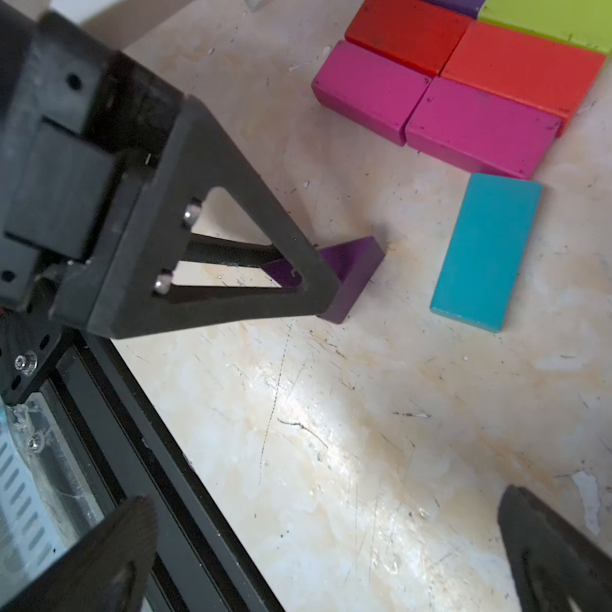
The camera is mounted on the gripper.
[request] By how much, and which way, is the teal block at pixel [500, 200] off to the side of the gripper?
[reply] For the teal block at pixel [500, 200]: 7.4 centimeters right.
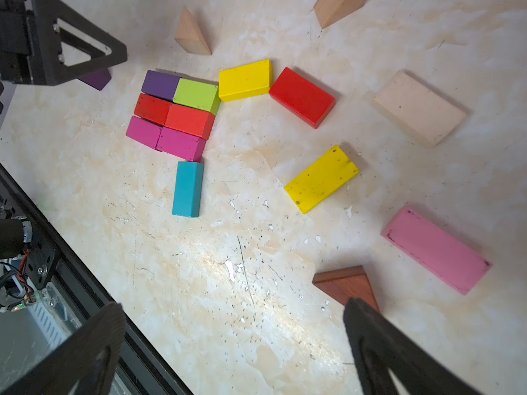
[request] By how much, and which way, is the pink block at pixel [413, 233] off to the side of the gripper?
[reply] For the pink block at pixel [413, 233]: 14.1 centimeters right.
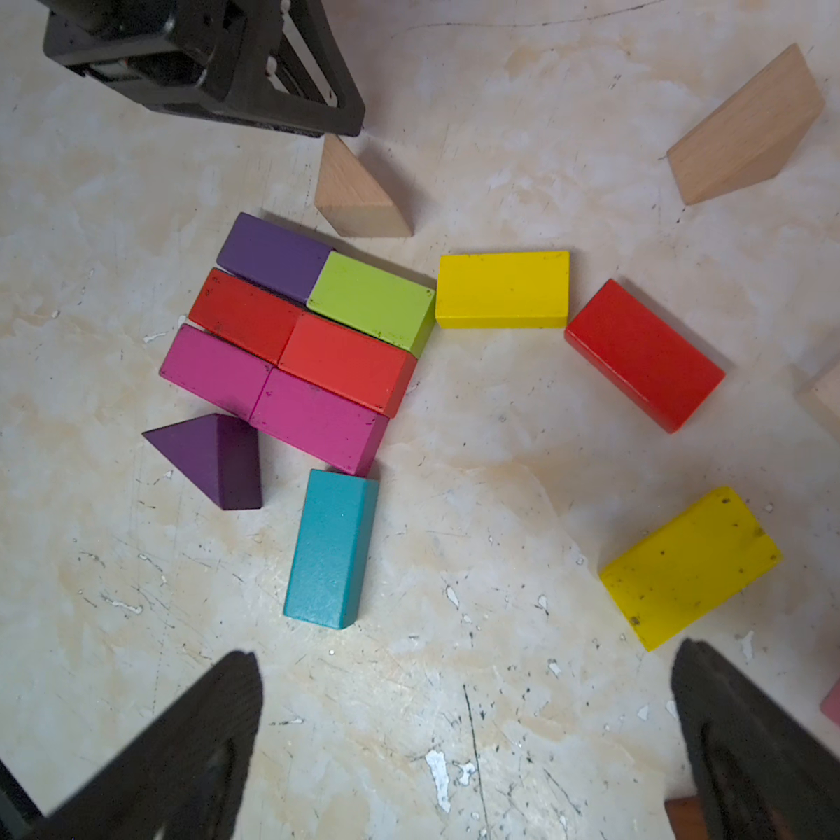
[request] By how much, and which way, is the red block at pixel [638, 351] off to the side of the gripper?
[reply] For the red block at pixel [638, 351]: 7.2 centimeters right.
